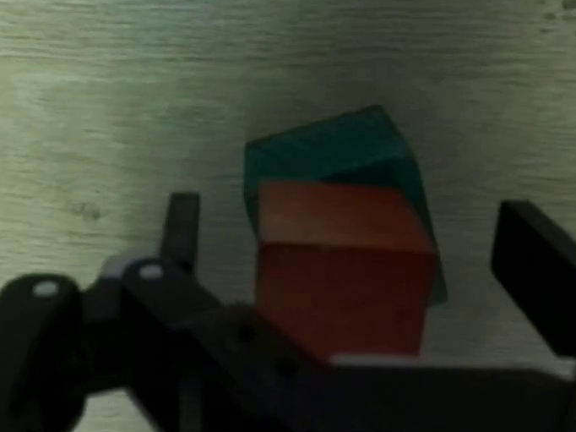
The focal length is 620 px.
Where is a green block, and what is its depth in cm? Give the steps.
Location: (313, 150)
Endpoints: (244, 164), (421, 177)
Size in pixels = √((421 − 244)² + (177 − 164)²) = 177 px
True size ≈ 5.4 cm
Depth = focal length × true size / size in pixels = 620 × 5.4 / 177 = 18.9 cm
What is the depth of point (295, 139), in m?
0.211
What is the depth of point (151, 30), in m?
0.217
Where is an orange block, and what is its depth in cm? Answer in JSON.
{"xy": [347, 287], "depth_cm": 14.9}
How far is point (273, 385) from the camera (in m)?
0.083
